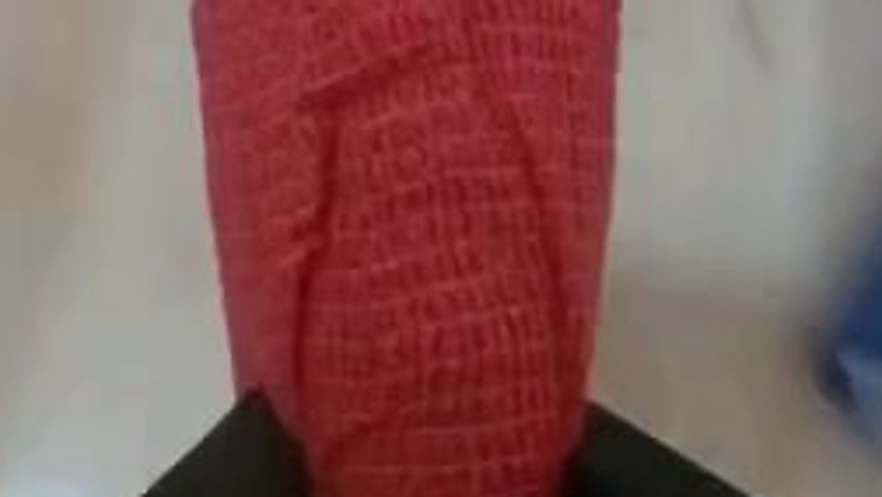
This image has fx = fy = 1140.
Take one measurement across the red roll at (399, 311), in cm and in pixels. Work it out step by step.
Real size: about 3.1 cm
Edges: (225, 311), (596, 311)
Size in pixels = 596 - 225 = 371 px
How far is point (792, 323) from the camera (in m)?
0.208
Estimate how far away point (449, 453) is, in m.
0.084
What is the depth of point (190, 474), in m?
0.085
